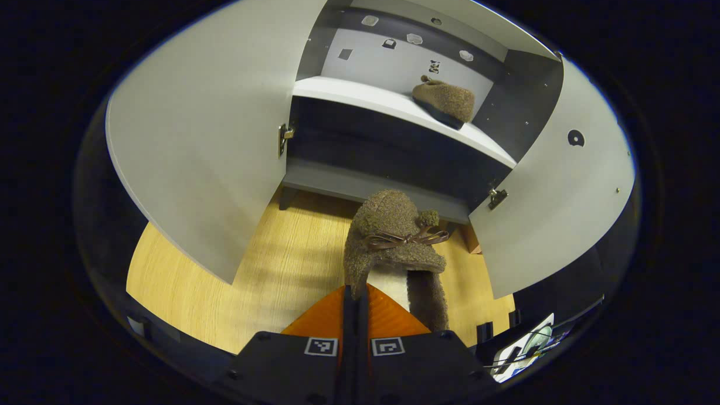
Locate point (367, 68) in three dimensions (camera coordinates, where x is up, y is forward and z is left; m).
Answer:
(0.420, 0.391, -0.024)

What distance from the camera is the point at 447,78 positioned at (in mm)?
387

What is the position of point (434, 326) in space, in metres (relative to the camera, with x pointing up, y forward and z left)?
(-0.107, 0.105, -0.058)

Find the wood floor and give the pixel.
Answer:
(274, 273)

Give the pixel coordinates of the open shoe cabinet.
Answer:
[380,140]

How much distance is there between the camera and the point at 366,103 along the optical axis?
18.9cm

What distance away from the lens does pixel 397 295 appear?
0.480ft

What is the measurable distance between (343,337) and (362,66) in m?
0.590

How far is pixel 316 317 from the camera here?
7.9cm

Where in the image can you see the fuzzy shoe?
[393,243]

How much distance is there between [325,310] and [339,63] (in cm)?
58.2

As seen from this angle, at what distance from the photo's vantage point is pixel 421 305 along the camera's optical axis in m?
0.130

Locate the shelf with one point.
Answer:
(355, 96)

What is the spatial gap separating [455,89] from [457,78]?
36.9 cm

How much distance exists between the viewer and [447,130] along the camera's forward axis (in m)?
0.212

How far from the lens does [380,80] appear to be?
420 millimetres

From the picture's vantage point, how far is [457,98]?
0.579 ft

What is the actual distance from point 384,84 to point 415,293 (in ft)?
1.808
